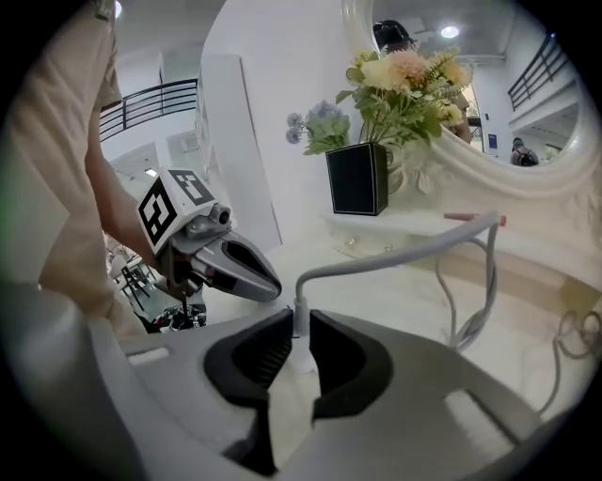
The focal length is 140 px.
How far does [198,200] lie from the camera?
13.3cm

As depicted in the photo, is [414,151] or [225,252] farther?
[414,151]

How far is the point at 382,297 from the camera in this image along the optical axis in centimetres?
18.6

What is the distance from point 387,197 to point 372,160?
0.339 ft

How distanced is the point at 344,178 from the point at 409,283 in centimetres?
20.8

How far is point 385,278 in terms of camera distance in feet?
0.712

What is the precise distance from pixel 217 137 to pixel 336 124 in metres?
0.715

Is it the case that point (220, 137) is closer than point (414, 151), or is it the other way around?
point (414, 151)

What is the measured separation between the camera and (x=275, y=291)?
15.9cm

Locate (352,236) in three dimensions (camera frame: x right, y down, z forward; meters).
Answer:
(0.098, -0.007, 0.267)

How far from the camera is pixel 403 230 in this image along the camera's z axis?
0.180 m

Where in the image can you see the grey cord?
[392, 257]

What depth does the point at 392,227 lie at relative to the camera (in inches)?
7.52

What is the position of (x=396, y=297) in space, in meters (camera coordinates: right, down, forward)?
(0.139, 0.085, 0.178)

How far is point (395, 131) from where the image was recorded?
0.560 ft

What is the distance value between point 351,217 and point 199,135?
1.594 m

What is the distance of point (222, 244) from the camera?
0.161 meters

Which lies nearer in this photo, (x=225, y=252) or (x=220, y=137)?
(x=225, y=252)

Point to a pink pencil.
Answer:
(460, 216)
